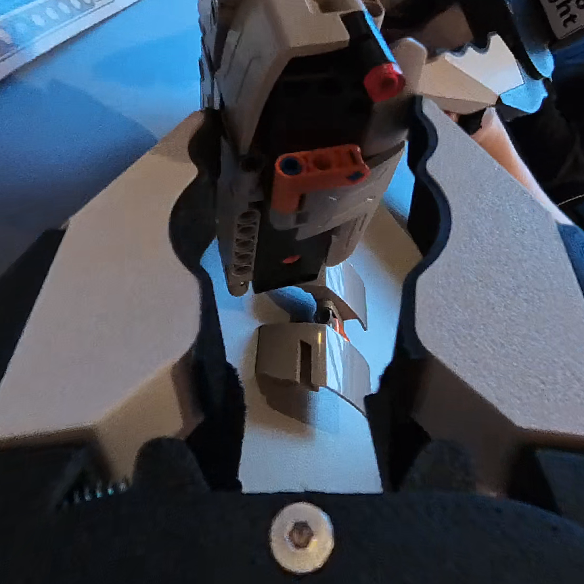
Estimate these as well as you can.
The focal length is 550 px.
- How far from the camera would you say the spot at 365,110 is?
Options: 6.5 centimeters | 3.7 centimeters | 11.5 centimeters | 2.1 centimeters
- 11.5 centimeters
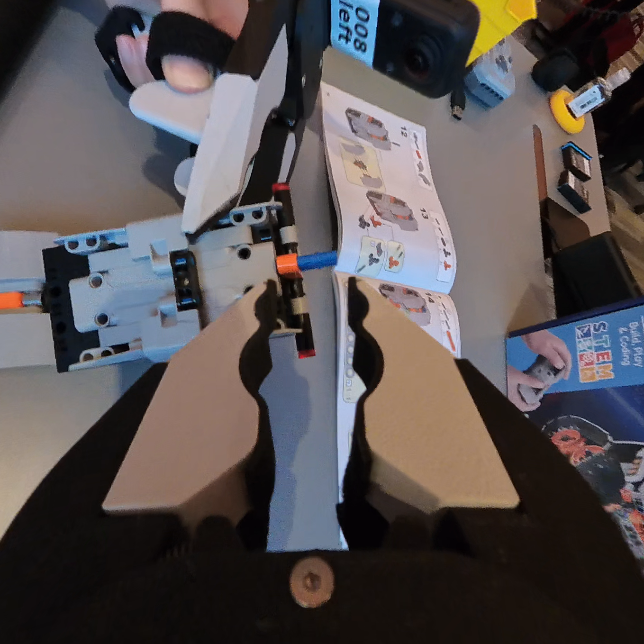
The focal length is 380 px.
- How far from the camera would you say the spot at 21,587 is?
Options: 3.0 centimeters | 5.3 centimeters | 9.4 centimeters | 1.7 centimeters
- 5.3 centimeters
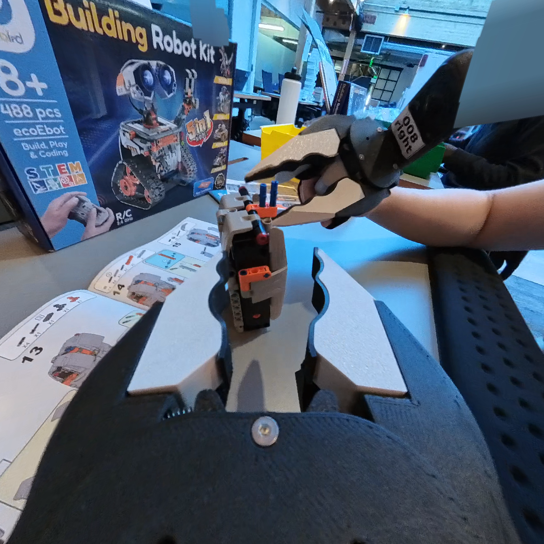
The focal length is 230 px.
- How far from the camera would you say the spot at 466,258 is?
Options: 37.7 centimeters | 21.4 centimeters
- 37.7 centimeters
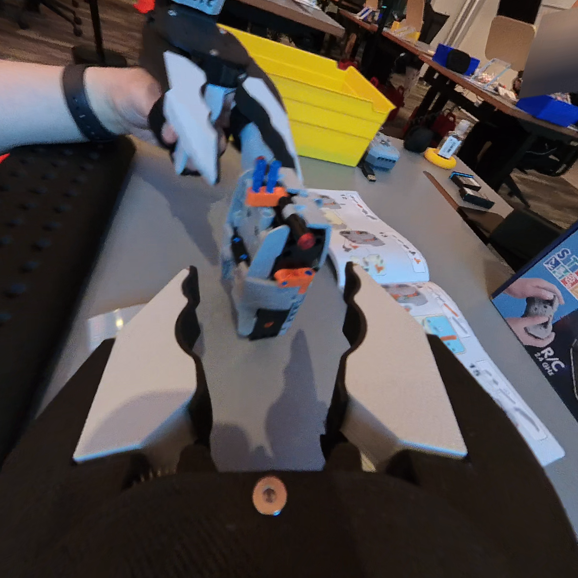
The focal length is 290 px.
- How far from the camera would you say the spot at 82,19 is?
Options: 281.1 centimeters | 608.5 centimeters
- 281.1 centimeters
